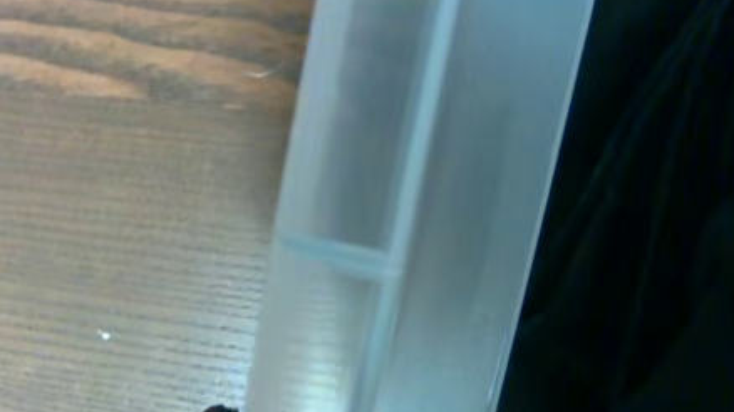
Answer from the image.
Estimate how far pixel x=632, y=342 lies from pixel x=41, y=211 in the physical scene. Give it in centimetres. A rough figure will do. Spell it out. Answer: nineteen centimetres
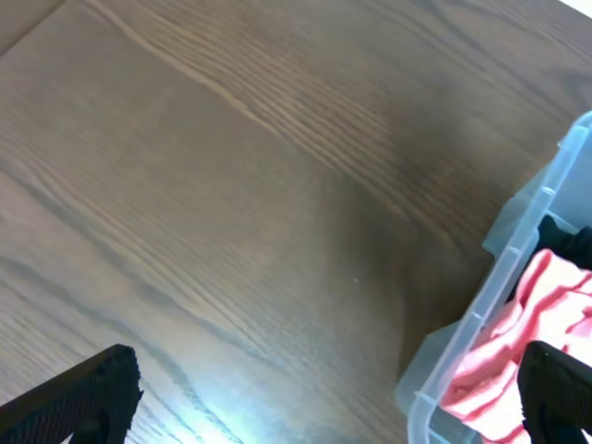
Estimate how far pixel x=257, y=107 lies from pixel x=586, y=411 in the physical scene. Give it in centimetres. A rough figure will do. Spell it out. Answer: forty centimetres
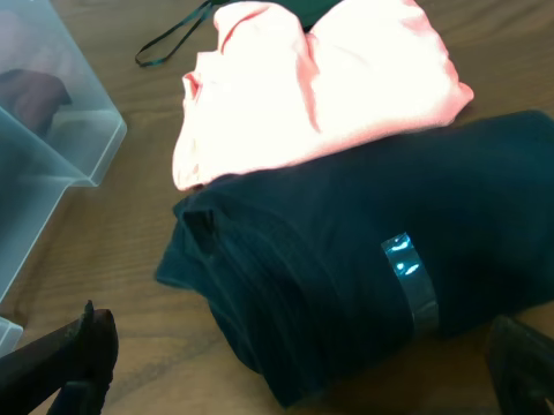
Estimate how far pixel x=233, y=198 lies from pixel x=395, y=66 in the physical scene. Give it in centimetres. A rough figure will do. Spell it out. Answer: thirteen centimetres
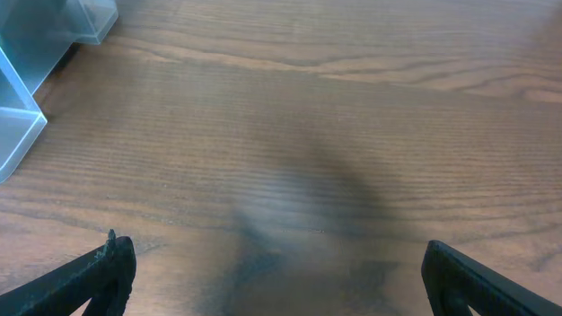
Estimate how far pixel x=489, y=112 lies from pixel x=451, y=26 in the physical scene. Give it in centimetres. A rough figure will do. Spell it out. Answer: fifteen centimetres
